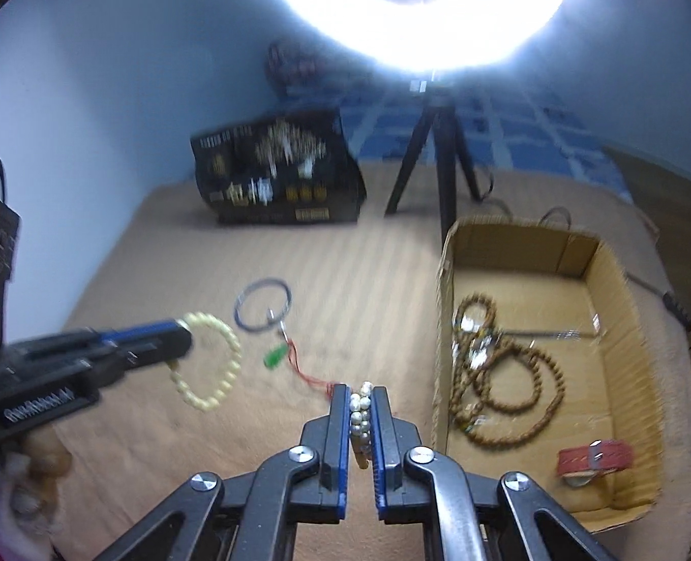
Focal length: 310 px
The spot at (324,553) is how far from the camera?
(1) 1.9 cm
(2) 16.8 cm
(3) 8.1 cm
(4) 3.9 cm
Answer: 2
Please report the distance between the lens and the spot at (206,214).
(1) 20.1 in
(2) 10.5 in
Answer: 1
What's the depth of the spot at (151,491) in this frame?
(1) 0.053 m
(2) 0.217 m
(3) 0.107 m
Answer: 2
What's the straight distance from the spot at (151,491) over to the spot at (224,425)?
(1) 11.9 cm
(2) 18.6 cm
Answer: 1
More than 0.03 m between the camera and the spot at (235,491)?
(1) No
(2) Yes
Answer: 2
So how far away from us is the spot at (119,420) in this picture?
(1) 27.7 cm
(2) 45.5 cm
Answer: 1
